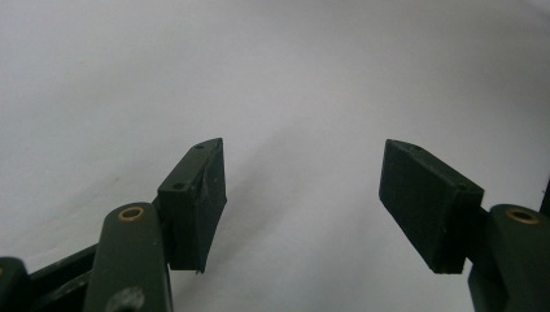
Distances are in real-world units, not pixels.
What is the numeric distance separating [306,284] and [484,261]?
0.08 metres

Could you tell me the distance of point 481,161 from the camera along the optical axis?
0.18 meters

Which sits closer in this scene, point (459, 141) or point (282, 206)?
point (282, 206)

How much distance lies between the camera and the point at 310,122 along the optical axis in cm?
16.3

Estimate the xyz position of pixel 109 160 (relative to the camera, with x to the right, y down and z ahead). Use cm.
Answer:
(-7.6, 0.2, 12.9)

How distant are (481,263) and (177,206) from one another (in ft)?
0.24

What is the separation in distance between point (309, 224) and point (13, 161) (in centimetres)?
13.4

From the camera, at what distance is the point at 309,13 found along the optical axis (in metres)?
0.20

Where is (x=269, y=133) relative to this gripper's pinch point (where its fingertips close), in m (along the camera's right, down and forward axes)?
(-0.013, -0.014, 0.043)

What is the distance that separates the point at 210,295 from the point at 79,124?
0.10 m

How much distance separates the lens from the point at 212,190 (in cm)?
8.6

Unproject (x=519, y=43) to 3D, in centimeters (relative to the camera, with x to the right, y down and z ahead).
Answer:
(21.3, -9.8, 24.4)

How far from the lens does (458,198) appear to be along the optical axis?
6.7cm

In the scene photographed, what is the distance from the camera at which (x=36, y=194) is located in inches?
4.61

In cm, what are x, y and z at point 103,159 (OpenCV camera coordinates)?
(-7.9, 0.1, 12.9)

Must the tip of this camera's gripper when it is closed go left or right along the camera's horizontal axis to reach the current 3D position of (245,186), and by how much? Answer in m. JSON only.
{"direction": "left", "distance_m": 0.024}

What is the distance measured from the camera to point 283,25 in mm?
187

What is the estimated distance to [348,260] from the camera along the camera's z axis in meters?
0.14

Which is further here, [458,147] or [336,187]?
[458,147]

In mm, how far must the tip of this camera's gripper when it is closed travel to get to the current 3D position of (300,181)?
38

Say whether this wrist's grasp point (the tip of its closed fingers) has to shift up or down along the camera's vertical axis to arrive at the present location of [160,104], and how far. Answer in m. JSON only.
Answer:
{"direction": "up", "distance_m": 0.029}

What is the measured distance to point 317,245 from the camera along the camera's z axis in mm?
137

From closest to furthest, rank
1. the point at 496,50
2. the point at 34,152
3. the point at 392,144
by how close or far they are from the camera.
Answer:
1. the point at 392,144
2. the point at 34,152
3. the point at 496,50

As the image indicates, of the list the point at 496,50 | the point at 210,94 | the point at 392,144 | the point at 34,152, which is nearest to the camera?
the point at 392,144

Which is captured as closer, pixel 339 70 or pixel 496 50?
pixel 339 70

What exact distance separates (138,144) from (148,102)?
24mm

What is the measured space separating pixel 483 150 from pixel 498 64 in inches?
3.55
